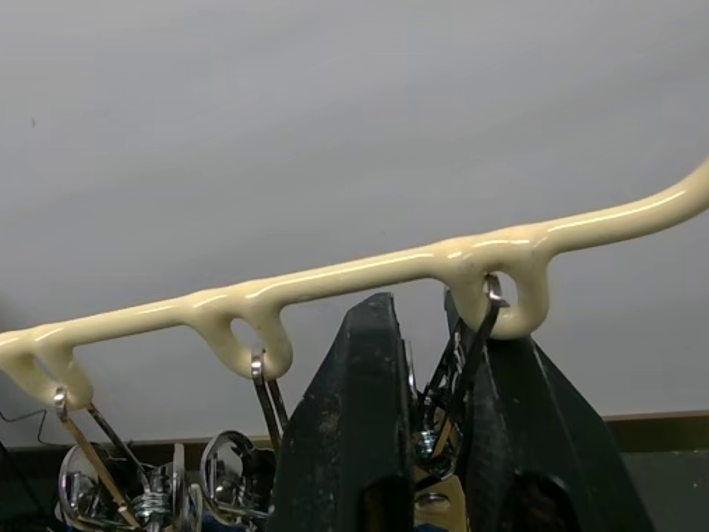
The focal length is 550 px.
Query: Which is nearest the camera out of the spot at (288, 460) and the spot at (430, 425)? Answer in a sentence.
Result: From the camera's viewpoint, the closer of the spot at (288, 460) and the spot at (430, 425) is the spot at (288, 460).
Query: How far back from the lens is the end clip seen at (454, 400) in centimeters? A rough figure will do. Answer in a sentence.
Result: The distance from the camera to the end clip seen at (454, 400) comes out to 8 centimeters.
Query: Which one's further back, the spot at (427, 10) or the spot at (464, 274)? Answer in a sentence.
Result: Between the spot at (427, 10) and the spot at (464, 274), the greater distance from the camera belongs to the spot at (427, 10).
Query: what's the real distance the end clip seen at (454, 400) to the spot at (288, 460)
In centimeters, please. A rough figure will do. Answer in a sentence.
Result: The estimated distance from the spot at (288, 460) to the end clip seen at (454, 400) is 3 centimeters.
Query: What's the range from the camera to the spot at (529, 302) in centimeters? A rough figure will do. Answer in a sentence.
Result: The distance from the camera to the spot at (529, 302) comes out to 8 centimeters.
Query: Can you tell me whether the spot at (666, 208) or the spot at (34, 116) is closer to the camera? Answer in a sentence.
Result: In this photo, of the spot at (666, 208) and the spot at (34, 116), the one closer to the camera is the spot at (666, 208).
